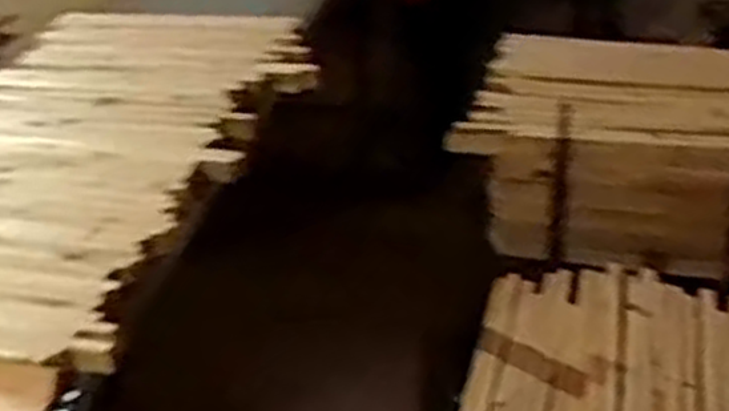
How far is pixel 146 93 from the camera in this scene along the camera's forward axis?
1741 millimetres

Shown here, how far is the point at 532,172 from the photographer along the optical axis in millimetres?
1637

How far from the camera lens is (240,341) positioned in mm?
2156

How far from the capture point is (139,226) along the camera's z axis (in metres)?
1.40

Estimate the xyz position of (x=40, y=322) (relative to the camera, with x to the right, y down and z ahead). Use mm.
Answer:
(-407, 146, 1249)

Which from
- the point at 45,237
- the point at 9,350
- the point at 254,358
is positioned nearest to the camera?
the point at 9,350

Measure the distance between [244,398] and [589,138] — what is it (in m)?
0.96

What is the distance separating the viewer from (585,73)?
5.639 feet

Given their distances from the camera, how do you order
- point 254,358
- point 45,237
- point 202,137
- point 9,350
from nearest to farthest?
point 9,350
point 45,237
point 202,137
point 254,358

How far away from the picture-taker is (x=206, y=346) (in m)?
2.15

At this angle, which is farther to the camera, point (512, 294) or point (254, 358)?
point (254, 358)

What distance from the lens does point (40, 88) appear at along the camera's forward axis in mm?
1787

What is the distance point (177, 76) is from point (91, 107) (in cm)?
16.1

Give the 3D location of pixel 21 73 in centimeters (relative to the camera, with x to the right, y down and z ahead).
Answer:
(-62.0, -23.8, 183.9)

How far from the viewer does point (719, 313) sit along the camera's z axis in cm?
135.5

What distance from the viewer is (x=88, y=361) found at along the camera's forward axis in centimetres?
119.1

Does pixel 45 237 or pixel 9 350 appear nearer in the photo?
pixel 9 350

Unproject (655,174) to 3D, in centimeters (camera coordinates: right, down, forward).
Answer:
(44.0, -4.3, 161.6)

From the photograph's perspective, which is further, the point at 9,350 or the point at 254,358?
the point at 254,358

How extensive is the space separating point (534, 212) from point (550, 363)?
1.276 feet

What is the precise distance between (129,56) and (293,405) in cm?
82.3

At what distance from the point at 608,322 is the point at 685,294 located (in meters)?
0.12

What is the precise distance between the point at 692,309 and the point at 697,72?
49.5cm
